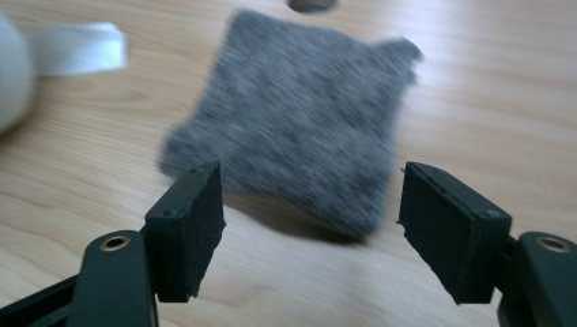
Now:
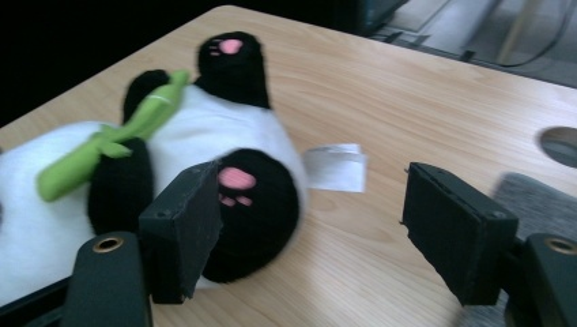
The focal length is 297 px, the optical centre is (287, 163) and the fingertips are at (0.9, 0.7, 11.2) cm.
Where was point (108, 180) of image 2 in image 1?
out of view
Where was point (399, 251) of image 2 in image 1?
[151, 104]
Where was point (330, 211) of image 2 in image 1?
[85, 89]
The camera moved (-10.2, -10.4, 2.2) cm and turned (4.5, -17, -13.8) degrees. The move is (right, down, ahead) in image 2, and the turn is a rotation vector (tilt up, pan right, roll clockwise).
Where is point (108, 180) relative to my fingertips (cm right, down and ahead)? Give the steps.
Same point in image 1: out of view, so can't triangulate
Depth by eye ≈ 14.6 cm
Right of the camera = (x − centre x) × depth / focal length = (108 − 287) × 14.6 / 297 = -8.8 cm
Down from the camera = (y − centre y) × depth / focal length = (180 − 163) × 14.6 / 297 = 0.8 cm
From the fingertips = (right, down, depth) − fingertips = (-8.8, 0.8, 14.6) − (0.9, 0.7, 11.2) = (-9.7, 0.1, 3.4) cm
Between the fingers? no
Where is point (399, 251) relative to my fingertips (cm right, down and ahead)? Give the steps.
Same point in image 1: (151, 104)
Lens distortion: small
Without the rotation = (151, 104) rotated by (-4.5, 17, 13.8) degrees = (261, 114)
Parallax in x = 261 − 399 = -138 px
Pixels from centre = 261 − 287 = -26 px
Depth = (focal length × move right − pixels from centre × move ahead) / parallax = (297 × (-10.2) − (-26) × 2.2) / (-138) = (-3029.4 − (-57.2)) / (-138) = -2972.2 / (-138) = 21.5 cm
Right of the camera = (x − centre x) × depth / focal length = (399 − 287) × 21.5 / 297 = 8.1 cm
Down from the camera = (y − centre y) × depth / focal length = (251 − 163) × 21.5 / 297 = 6.4 cm
From the fingertips = (right, down, depth) − fingertips = (8.1, 6.4, 21.5) − (0.9, 0.7, 11.2) = (7.2, 5.7, 10.3) cm
Between the fingers? no
